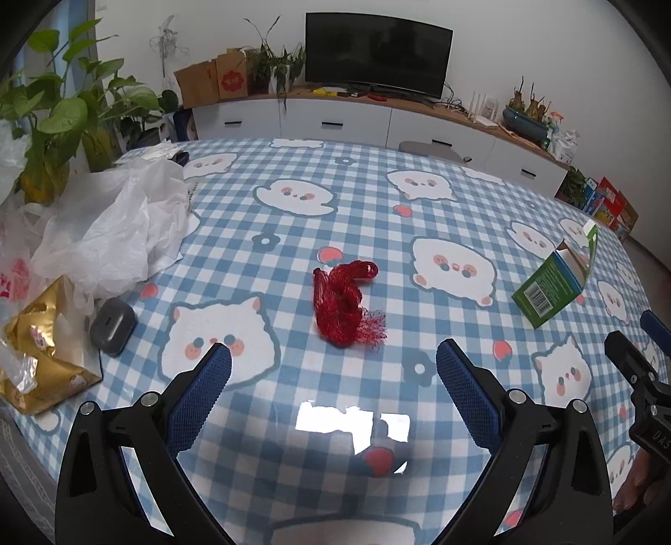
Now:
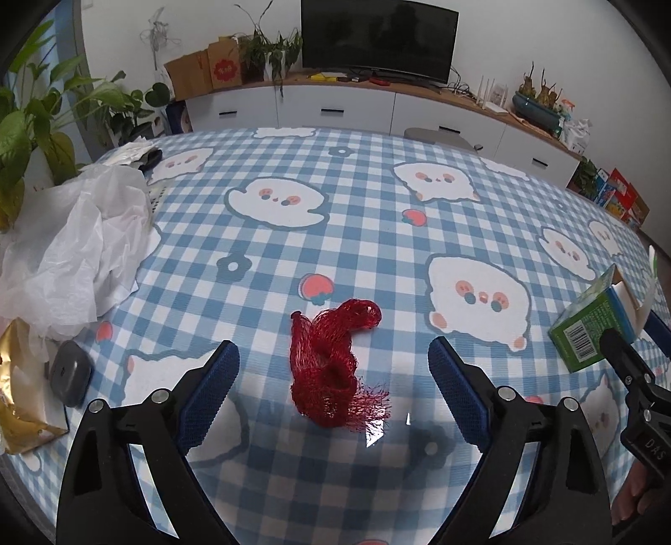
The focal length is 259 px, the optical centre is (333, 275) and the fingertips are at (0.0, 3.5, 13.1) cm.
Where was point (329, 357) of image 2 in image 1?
[342, 293]
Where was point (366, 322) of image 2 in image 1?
[368, 276]
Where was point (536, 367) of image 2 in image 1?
[501, 319]
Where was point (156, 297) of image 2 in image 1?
[200, 263]
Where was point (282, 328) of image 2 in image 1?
[306, 282]
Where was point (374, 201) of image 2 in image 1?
[372, 198]
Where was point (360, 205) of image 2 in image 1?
[361, 201]
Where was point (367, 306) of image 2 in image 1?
[368, 265]
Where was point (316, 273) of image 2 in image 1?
[329, 246]
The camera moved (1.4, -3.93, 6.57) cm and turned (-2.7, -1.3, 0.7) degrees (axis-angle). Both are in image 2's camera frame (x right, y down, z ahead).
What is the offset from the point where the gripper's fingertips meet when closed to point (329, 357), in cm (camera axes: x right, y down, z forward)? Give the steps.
Same point in image 1: (342, 293)
Lens distortion: small
With the camera's turn undone = (342, 293) rotated by (2.7, 1.3, -0.7) degrees = (348, 281)
Shift in y = 281 - 357 = -76 px
Pixels from centre = 281 - 275 = 6 px
Depth = (focal length * move down - pixels from centre * move ahead) / shift = (259 * (-3.93) - 6 * 6.57) / (-76) = (-1017.87 - 39.42) / (-76) = -1057.29 / (-76) = 13.9 cm
Right of the camera ≈ -0.2 cm
Down from the camera ≈ 4.6 cm
From the fingertips = (right, down, depth) - fingertips = (-0.2, 4.6, 13.9) - (0.0, 3.5, 13.1) = (-0.2, 1.1, 0.8) cm
Between the fingers? maybe
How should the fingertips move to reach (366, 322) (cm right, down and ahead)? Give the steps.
Same point in image 1: (368, 276)
Lens distortion: small
With the camera's turn undone = (368, 276) rotated by (2.7, 1.3, -0.7) degrees = (374, 263)
Shift in y = 263 - 322 = -59 px
Pixels from centre = 263 - 275 = -12 px
Depth = (focal length * move down - pixels from centre * move ahead) / shift = (259 * (-3.93) - (-12) * 6.57) / (-59) = (-1017.87 - (-78.84)) / (-59) = -939.03 / (-59) = 15.9 cm
Right of the camera = (x - centre x) * depth / focal length = (366 - 333) * 15.9 / 259 = 2.0 cm
Down from the camera = (y - centre y) * depth / focal length = (322 - 275) * 15.9 / 259 = 2.9 cm
From the fingertips = (right, down, depth) - fingertips = (2.0, 2.9, 15.9) - (0.0, 3.5, 13.1) = (2.0, -0.6, 2.8) cm
Between the fingers? no
